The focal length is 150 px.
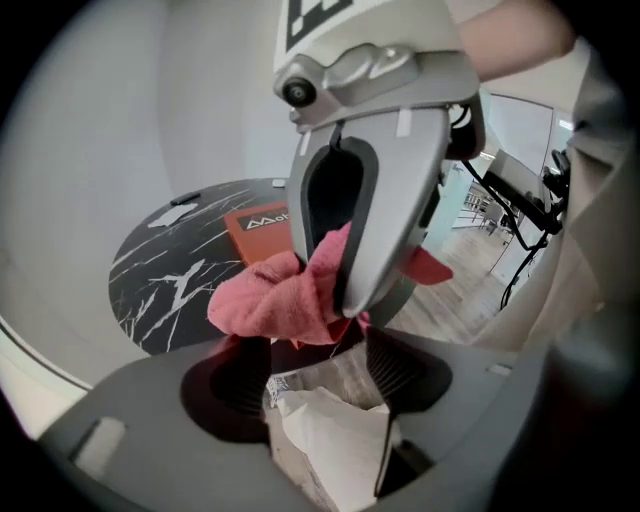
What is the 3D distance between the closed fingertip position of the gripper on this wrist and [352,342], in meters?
0.042

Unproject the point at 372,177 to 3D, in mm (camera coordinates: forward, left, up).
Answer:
(72, -27, 41)

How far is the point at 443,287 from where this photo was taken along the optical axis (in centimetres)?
131.7

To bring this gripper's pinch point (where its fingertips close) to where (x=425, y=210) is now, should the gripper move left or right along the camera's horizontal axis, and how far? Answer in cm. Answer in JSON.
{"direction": "right", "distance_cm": 4.3}

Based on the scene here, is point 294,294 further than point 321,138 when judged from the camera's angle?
No

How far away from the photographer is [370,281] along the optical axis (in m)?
0.077

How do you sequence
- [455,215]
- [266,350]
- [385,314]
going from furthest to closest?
1. [455,215]
2. [385,314]
3. [266,350]

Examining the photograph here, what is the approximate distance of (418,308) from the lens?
1.114 meters

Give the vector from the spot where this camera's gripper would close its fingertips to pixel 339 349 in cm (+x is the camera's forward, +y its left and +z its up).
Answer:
(1.4, -0.9, -3.2)

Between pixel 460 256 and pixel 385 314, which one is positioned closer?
pixel 385 314

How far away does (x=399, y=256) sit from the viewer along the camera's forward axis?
0.071 metres

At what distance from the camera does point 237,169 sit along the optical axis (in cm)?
75.0

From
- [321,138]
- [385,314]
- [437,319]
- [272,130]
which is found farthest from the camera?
[437,319]

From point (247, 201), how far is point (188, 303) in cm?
33.0

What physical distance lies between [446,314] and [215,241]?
1641mm

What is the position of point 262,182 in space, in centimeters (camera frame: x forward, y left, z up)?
(56.0, 23.9, 30.1)

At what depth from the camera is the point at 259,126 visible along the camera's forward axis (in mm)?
647

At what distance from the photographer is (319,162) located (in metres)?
0.097

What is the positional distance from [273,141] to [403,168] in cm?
95.4

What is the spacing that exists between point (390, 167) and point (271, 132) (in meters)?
0.954

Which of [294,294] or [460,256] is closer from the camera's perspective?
[294,294]

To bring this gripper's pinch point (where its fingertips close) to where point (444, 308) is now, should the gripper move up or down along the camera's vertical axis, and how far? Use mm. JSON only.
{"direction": "down", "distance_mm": 431}

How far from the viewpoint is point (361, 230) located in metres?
0.079

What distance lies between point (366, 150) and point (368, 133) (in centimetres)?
1.0

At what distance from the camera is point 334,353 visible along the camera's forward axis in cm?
12.1

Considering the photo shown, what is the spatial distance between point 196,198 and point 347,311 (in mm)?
581

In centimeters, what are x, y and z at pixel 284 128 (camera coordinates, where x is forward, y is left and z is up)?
(69.2, 20.5, 72.2)
